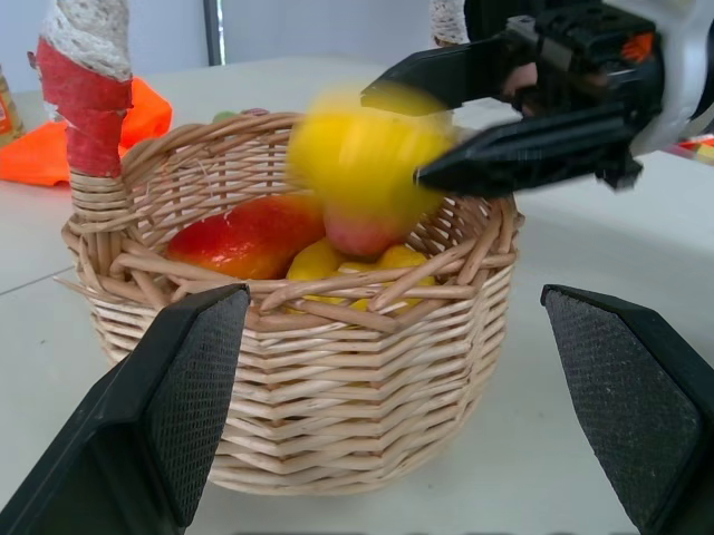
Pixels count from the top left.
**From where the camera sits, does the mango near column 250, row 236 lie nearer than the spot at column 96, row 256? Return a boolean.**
false

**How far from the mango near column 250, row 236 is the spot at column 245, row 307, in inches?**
5.9

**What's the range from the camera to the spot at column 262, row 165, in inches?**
11.3

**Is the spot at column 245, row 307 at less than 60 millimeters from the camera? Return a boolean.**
false

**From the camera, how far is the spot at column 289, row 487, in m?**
0.163

